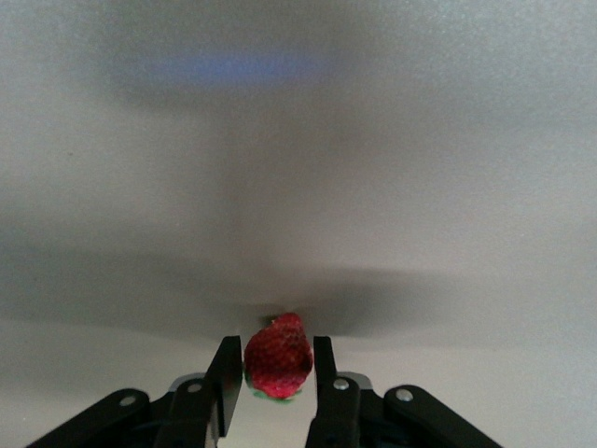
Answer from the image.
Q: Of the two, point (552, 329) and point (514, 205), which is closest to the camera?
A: point (514, 205)
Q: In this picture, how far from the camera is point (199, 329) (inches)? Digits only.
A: 6.7
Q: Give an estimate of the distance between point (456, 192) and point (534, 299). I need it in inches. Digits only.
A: 2.5
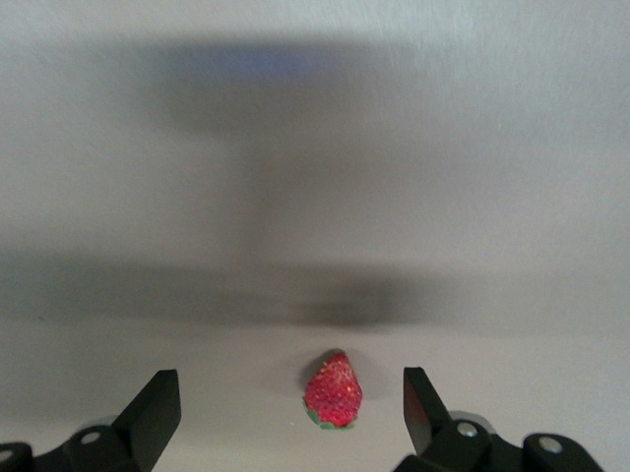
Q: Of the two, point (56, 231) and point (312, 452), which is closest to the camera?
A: point (56, 231)
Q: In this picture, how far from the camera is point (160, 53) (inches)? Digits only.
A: 5.7
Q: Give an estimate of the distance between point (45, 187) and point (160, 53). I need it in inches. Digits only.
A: 3.3
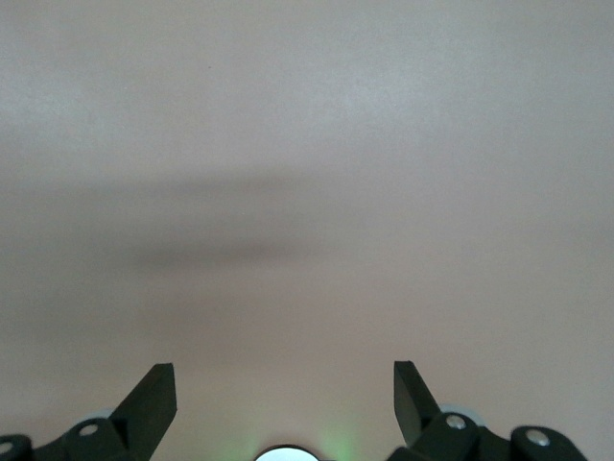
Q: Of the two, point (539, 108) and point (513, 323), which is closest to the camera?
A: point (539, 108)
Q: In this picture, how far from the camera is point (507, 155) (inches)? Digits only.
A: 22.0
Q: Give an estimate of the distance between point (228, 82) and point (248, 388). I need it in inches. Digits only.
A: 20.0
